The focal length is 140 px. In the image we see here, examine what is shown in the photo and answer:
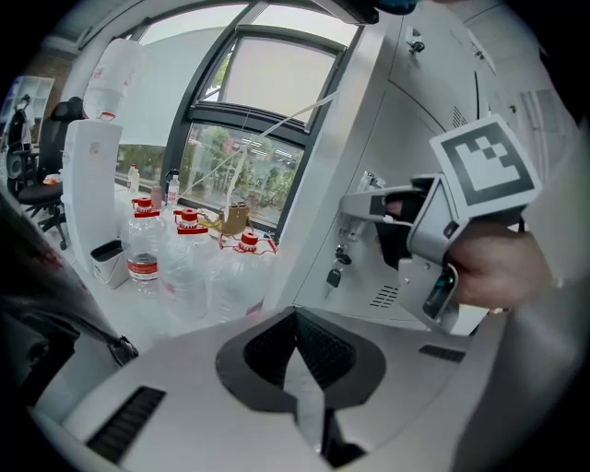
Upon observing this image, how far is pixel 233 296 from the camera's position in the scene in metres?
0.474

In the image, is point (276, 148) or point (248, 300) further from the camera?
point (276, 148)

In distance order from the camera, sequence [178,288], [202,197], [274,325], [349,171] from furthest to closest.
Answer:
[202,197]
[178,288]
[349,171]
[274,325]

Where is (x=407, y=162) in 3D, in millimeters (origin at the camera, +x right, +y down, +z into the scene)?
(186, -122, 176)

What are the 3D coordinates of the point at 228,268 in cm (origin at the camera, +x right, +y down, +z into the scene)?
(-23.1, 11.3, 45.2)

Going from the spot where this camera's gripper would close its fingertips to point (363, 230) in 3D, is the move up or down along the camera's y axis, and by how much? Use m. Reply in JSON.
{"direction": "up", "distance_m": 0.064}

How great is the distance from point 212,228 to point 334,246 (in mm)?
701

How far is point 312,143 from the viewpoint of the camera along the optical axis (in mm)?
757

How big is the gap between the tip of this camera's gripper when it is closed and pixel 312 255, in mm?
123

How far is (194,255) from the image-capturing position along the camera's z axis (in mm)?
437

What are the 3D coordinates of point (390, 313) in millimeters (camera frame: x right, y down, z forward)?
(258, 208, 301)

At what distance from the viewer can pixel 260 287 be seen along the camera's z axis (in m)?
0.505

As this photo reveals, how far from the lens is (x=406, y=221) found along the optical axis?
100 millimetres

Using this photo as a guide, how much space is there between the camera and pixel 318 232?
0.215 meters

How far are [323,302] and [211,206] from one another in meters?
1.016

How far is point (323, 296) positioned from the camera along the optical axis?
26.3 cm

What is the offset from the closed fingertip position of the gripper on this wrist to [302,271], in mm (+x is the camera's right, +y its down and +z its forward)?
(7, 9, 130)

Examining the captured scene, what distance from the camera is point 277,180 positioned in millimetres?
902

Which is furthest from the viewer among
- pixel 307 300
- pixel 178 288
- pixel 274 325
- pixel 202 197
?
pixel 202 197

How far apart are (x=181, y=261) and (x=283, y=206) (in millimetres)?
649

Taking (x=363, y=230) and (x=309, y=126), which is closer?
(x=363, y=230)

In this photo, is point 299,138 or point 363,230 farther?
point 299,138

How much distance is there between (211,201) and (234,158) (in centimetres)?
39.0

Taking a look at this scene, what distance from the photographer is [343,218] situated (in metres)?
0.208

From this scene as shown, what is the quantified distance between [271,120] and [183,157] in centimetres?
73.0

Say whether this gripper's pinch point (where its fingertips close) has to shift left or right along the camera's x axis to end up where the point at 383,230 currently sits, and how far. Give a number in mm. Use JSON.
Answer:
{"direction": "right", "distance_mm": 107}

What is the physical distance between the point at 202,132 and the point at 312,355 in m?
1.276
